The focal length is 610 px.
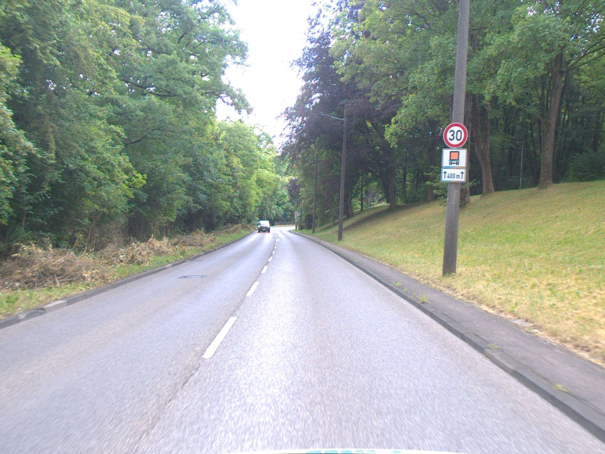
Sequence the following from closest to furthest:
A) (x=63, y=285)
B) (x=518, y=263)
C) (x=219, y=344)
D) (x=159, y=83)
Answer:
1. (x=219, y=344)
2. (x=63, y=285)
3. (x=518, y=263)
4. (x=159, y=83)

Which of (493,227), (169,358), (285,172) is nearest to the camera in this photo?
(169,358)

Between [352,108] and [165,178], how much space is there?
23.8m

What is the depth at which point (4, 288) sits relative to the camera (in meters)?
13.2

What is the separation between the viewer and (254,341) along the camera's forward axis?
26.5ft

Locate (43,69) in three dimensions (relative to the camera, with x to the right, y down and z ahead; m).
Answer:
(-6.35, -3.70, 15.18)

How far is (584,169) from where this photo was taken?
4152 cm

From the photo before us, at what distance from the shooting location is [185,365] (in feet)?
21.9

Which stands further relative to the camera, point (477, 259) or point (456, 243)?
point (456, 243)

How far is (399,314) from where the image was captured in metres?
10.3

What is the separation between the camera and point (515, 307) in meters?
9.89

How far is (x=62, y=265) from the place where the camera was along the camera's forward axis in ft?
46.0

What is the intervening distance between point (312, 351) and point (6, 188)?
9.33 metres

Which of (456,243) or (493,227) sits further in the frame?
(493,227)

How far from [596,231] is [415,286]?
5.19 metres

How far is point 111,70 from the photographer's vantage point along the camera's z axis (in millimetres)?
17511

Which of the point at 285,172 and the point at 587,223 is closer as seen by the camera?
the point at 587,223

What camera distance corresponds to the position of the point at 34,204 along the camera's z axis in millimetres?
17716

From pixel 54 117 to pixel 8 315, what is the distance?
7.50 meters

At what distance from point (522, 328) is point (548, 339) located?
76cm

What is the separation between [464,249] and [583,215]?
380 cm

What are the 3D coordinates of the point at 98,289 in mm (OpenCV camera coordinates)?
(-4516, 1316, 13659)

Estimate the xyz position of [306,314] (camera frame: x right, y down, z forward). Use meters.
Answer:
(0.07, 1.42, 10.35)
